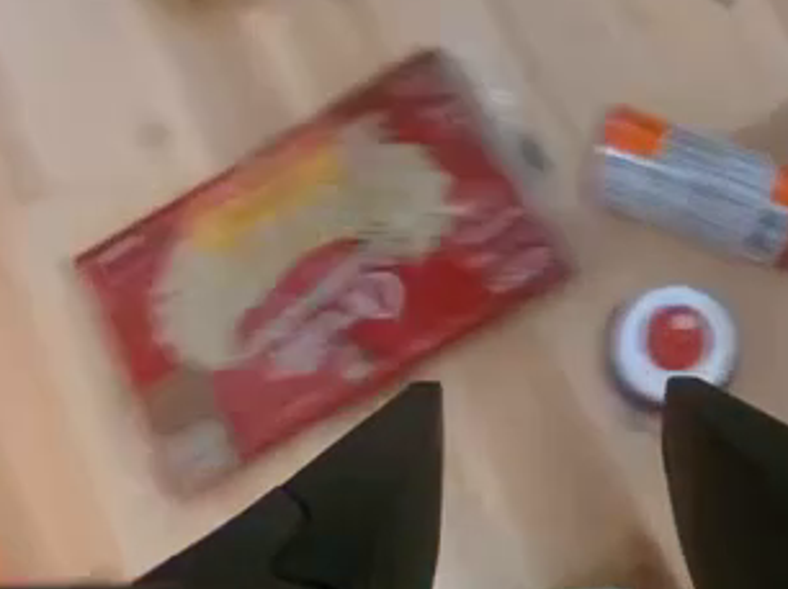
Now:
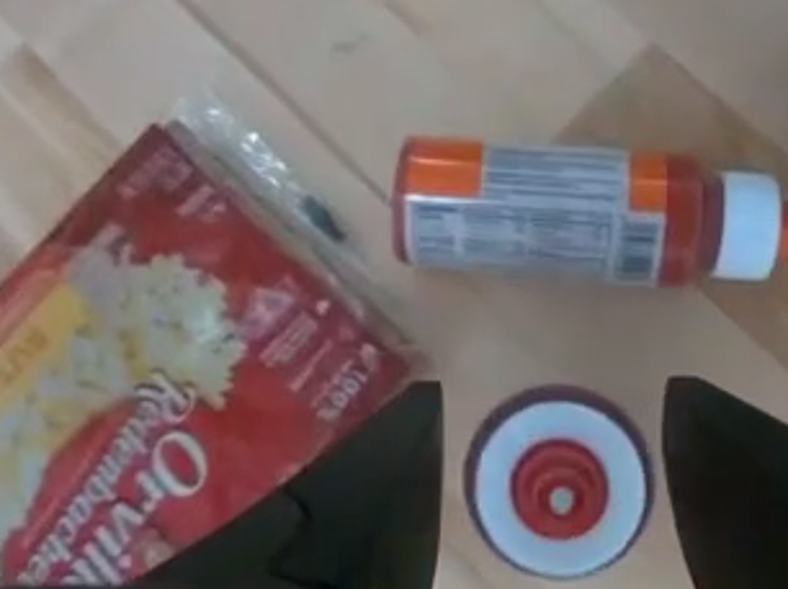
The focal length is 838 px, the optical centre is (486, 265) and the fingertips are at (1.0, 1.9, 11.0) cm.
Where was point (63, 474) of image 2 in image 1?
[298, 278]
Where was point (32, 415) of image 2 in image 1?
[285, 231]
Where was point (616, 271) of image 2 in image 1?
[747, 245]
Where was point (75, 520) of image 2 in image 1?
[300, 313]
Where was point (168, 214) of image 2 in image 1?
[419, 115]
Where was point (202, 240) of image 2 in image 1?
[438, 140]
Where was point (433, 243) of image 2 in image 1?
[612, 185]
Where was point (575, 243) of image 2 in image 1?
[722, 214]
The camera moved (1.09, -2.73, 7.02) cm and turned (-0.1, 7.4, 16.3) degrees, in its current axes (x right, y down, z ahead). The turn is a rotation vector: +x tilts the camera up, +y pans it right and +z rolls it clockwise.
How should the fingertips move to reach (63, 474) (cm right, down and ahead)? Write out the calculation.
Match in image 1: (298, 278)
Lens distortion: small
Without the rotation = (298, 278) rotated by (0.1, -7.4, -16.3) degrees = (193, 347)
Shift in x = 193 - 63 = 130 px
Pixels from centre = 193 - 486 = -293 px
Depth = (focal length * move right - pixels from centre * move ahead) / shift = (838 * 1.09 - (-293) * 7.02) / 130 = (913.42 - (-2056.86)) / 130 = 2970.28 / 130 = 22.8 cm
Right of the camera = (x - centre x) * depth / focal length = (63 - 486) * 22.8 / 838 = -11.5 cm
Down from the camera = (y - centre y) * depth / focal length = (474 - 265) * 22.8 / 838 = 5.7 cm
Offset = (right, down, depth) - fingertips = (-11.5, 5.7, 22.8) - (1.0, 1.9, 11.0) = (-12.5, 3.8, 11.8) cm
Between the fingers? no
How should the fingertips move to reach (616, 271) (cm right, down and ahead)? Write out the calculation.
Match in image 1: (747, 245)
Lens distortion: small
Without the rotation = (747, 245) rotated by (0.1, -7.4, -16.3) degrees = (618, 189)
Shift in y = 189 - 271 = -82 px
Pixels from centre = 189 - 265 = -76 px
Depth = (focal length * move down - pixels from centre * move ahead) / shift = (838 * (-2.73) - (-76) * 7.02) / (-82) = (-2287.74 - (-533.52)) / (-82) = -1754.22 / (-82) = 21.4 cm
Right of the camera = (x - centre x) * depth / focal length = (616 - 486) * 21.4 / 838 = 3.3 cm
Down from the camera = (y - centre y) * depth / focal length = (271 - 265) * 21.4 / 838 = 0.2 cm
Offset = (right, down, depth) - fingertips = (3.3, 0.2, 21.4) - (1.0, 1.9, 11.0) = (2.3, -1.7, 10.4) cm
Between the fingers? no
